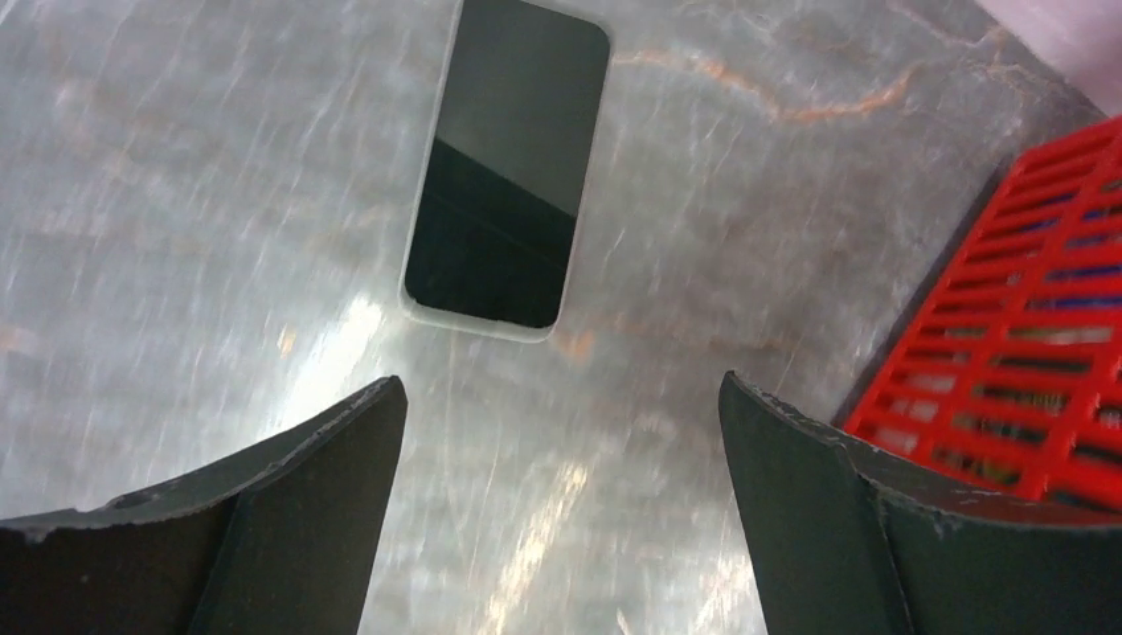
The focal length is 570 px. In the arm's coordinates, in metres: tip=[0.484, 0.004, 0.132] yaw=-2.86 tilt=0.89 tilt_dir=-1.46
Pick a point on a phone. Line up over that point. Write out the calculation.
Phone: at (527, 65)
Going straight down, the gripper lands at: (513, 357)
Offset right in the picture ~ 0.006 m
Offset up in the picture ~ 0.131 m
Picture right, in the arm's axes = (cos(yaw), sin(yaw)) = (cos(-2.86), sin(-2.86)) = (-0.961, -0.278)
Picture up, in the arm's axes = (-sin(yaw), cos(yaw)) = (0.278, -0.961)
Move = offset right * picture right + offset up * picture up = 0.006 * (-0.961, -0.278) + 0.131 * (0.278, -0.961) = (0.031, -0.128) m
Goal = tip + move = (0.484, 0.004) + (0.031, -0.128) = (0.515, -0.124) m
Distance to move = sqrt(0.031**2 + (-0.128)**2) = 0.132 m
Lined up before the move (within 0.02 m)? 0.132 >= 0.02, so no
